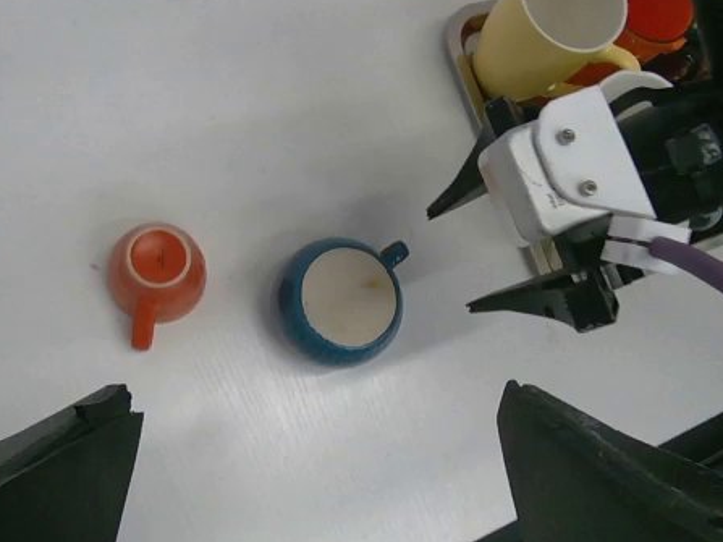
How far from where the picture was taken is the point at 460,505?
1.474 ft

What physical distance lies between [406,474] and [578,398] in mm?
156

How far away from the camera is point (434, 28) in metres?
0.53

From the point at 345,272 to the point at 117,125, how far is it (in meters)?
0.19

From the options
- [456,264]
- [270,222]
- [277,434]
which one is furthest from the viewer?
[456,264]

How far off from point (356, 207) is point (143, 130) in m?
0.16

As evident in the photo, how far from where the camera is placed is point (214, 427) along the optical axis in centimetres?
40.7

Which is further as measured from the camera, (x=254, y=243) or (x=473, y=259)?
(x=473, y=259)

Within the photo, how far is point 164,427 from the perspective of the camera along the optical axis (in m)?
0.40

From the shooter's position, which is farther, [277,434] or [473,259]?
[473,259]

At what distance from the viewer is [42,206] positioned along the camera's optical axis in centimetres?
40.5

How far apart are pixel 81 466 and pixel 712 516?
9.9 cm

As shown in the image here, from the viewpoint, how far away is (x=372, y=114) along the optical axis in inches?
19.58

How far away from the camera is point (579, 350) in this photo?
51.0cm

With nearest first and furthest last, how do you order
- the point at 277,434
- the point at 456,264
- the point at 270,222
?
the point at 277,434 < the point at 270,222 < the point at 456,264

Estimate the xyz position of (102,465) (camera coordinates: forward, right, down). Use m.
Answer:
(0.120, -0.051, 0.038)

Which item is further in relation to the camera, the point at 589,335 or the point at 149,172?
the point at 589,335

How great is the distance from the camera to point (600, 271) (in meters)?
0.28

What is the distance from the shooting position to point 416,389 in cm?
45.8

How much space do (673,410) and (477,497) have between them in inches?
7.60

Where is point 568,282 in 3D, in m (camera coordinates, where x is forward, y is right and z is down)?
(0.310, 0.099, 0.006)

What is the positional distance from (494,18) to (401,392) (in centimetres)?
28.0

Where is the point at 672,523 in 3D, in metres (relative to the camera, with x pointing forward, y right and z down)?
(0.075, 0.037, 0.030)
